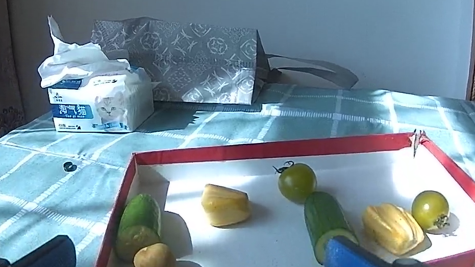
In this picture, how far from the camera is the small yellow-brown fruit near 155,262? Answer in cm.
The depth is 25.0 centimeters.
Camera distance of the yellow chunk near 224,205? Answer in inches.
Roughly 12.1 inches.
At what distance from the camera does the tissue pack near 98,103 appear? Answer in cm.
50.5 centimeters or so.
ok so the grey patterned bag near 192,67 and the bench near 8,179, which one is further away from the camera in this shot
The more distant is the grey patterned bag.
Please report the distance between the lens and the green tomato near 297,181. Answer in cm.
I'd say 33.0 centimeters.
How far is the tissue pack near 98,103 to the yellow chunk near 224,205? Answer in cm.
Looks like 27.5 centimeters.
